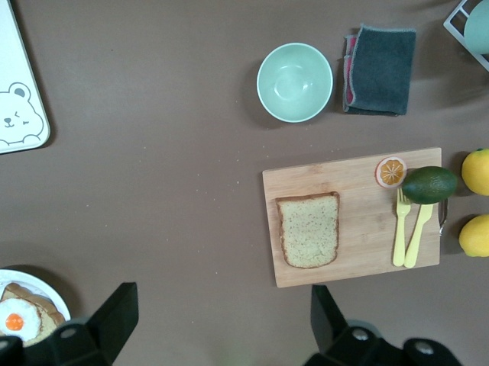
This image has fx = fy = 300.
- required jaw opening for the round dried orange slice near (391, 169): 56 mm
